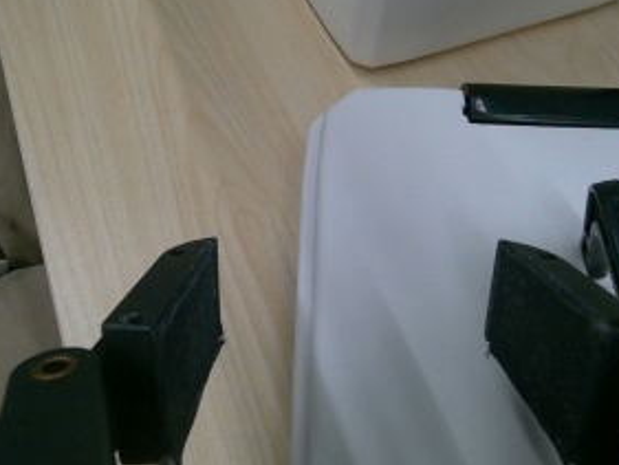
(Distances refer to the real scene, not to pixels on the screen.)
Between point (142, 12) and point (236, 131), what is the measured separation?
85mm

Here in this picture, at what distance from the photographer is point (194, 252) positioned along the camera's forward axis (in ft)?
0.31

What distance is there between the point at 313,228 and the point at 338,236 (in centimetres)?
1.2

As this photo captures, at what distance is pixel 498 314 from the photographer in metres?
0.10

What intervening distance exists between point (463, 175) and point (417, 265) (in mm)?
37

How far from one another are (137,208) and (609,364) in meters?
0.16

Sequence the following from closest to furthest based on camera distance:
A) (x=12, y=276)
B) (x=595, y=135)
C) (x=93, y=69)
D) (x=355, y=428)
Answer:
(x=355, y=428) < (x=595, y=135) < (x=93, y=69) < (x=12, y=276)

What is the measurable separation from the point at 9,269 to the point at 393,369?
0.988 ft

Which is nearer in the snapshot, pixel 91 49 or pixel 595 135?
pixel 595 135

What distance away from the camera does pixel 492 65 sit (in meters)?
0.22

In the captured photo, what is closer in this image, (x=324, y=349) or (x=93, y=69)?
(x=324, y=349)

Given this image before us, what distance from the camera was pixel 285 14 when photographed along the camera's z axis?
230 mm

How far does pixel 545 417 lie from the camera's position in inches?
3.19

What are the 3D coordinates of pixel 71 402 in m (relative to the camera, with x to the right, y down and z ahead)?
(-0.030, 0.022, 0.060)

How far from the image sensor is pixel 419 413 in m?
0.13

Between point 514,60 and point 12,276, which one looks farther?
point 12,276

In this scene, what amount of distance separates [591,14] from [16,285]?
1.151ft

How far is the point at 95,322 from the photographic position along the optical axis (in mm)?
162

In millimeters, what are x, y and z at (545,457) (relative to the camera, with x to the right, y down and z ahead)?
(57, 54, 114)

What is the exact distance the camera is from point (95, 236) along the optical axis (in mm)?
176

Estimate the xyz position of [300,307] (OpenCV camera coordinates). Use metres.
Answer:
(-0.003, 0.024, 0.152)

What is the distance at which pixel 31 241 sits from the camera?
32.4cm

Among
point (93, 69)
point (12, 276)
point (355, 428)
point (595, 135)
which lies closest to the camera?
point (355, 428)
